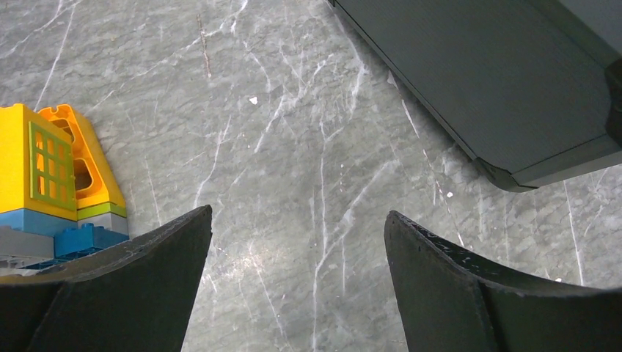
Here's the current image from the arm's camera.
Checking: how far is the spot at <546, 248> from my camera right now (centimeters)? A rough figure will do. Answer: Around 35 centimeters
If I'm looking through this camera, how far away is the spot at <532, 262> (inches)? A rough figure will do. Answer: Around 13 inches
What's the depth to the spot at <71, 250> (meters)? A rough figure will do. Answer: Around 0.27 meters
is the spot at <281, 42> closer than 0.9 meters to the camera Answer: Yes
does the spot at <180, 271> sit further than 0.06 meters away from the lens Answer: Yes
